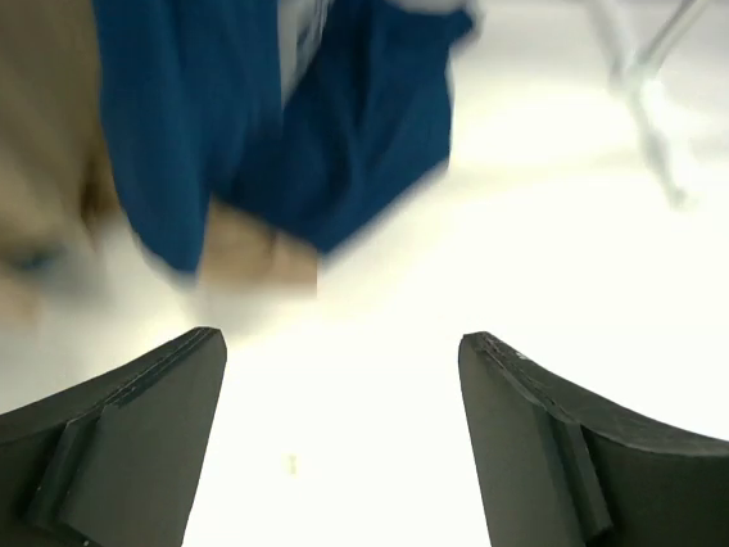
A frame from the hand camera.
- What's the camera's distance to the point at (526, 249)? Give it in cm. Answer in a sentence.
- Seen from the camera, the point at (526, 249) lies at a depth of 53.7 cm.
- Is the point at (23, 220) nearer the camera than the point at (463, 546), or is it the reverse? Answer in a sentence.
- In the comparison between the point at (23, 220) and the point at (463, 546), the closer to the camera is the point at (23, 220).
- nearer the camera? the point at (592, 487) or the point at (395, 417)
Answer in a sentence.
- The point at (592, 487) and the point at (395, 417) differ in depth, and the closer of them is the point at (592, 487).
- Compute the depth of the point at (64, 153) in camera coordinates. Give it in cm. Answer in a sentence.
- The distance from the camera to the point at (64, 153) is 41.8 cm.
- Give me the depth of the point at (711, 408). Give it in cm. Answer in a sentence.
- The camera is separated from the point at (711, 408) by 49.9 cm.
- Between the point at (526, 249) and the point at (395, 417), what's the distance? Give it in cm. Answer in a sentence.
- In the real scene, the point at (526, 249) and the point at (395, 417) are separated by 22.8 cm, point to point.
